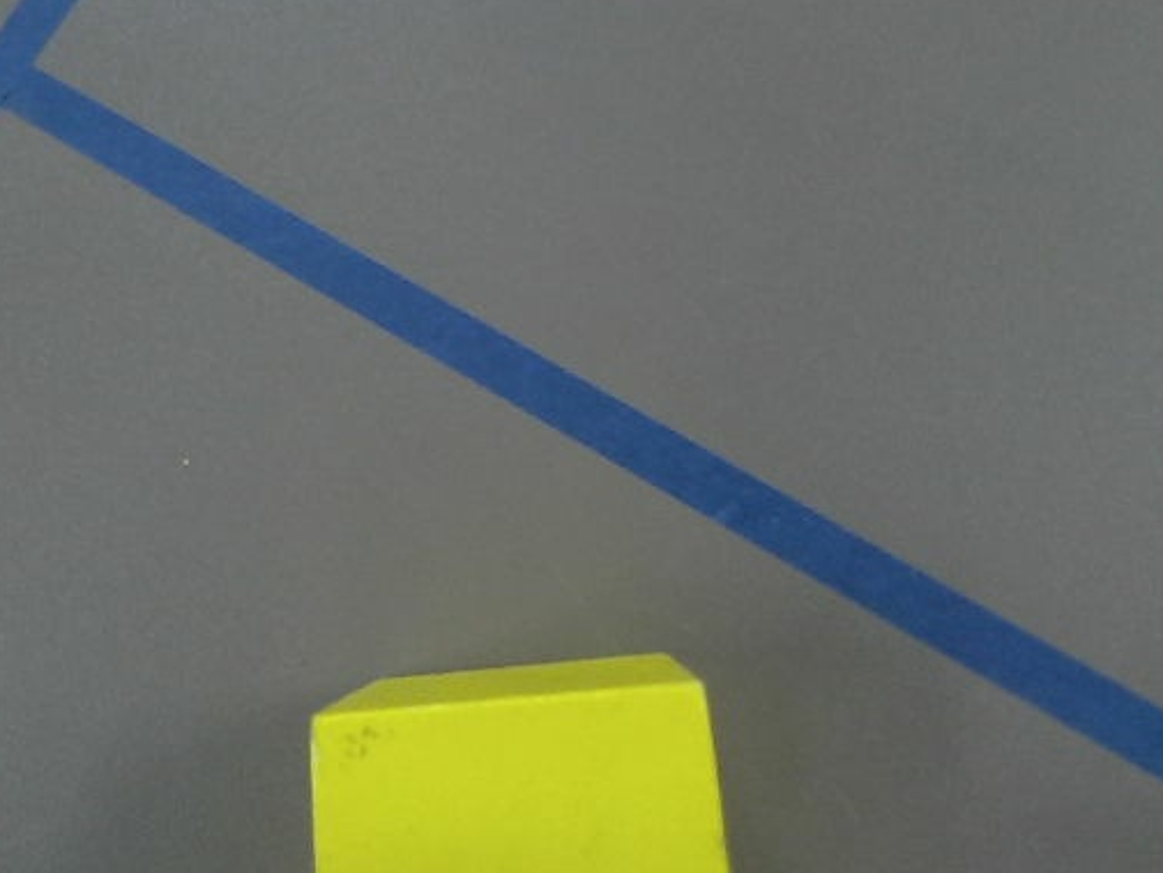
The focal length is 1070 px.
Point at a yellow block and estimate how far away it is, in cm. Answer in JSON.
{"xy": [565, 768], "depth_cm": 12.8}
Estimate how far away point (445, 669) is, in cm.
17.9
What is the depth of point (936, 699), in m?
0.172
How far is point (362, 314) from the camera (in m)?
0.193
